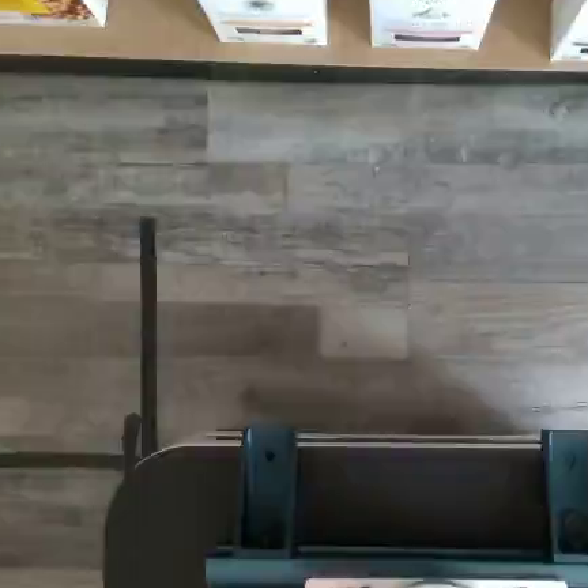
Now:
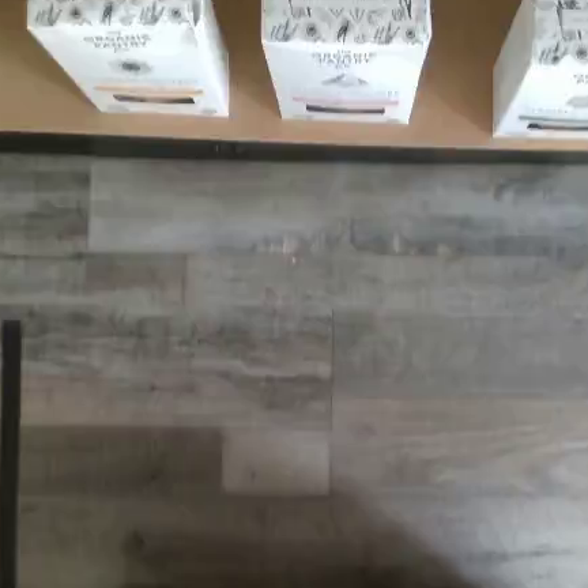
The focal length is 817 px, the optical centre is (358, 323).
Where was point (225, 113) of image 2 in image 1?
[324, 42]
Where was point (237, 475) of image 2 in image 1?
[332, 344]
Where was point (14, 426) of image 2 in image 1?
[152, 301]
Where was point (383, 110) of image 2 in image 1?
[458, 39]
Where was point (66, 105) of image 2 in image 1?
[191, 37]
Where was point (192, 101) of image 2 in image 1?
[300, 32]
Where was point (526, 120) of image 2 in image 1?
[579, 46]
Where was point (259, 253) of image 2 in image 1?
[348, 163]
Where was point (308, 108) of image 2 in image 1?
[396, 37]
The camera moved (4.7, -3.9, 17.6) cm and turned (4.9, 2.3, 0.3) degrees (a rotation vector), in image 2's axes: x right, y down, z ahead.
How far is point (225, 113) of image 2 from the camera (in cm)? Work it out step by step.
In image 1: (324, 42)
Lens distortion: small
With the camera's turn undone = (324, 42) rotated by (-4.9, -2.3, -0.3) degrees = (291, 118)
Disparity in x = 291 - 225 = 66 px
Pixels from centre = 291 - 358 = -67 px
Depth = (focal length × move right - pixels from centre × move ahead) / disparity = (817 × 4.7 - (-67) × 17.6) / 66 = (3839.9 - (-1179.2)) / 66 = 5019.1 / 66 = 76.0 cm
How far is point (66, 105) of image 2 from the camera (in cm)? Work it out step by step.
In image 1: (191, 37)
Lens distortion: small
With the camera's turn undone = (191, 37) rotated by (-4.9, -2.3, -0.3) degrees = (160, 112)
Disparity in x = 160 - 66 = 94 px
Pixels from centre = 160 - 358 = -198 px
Depth = (focal length × move right - pixels from centre × move ahead) / disparity = (817 × 4.7 - (-198) × 17.6) / 94 = (3839.9 - (-3484.8)) / 94 = 7324.7 / 94 = 77.9 cm
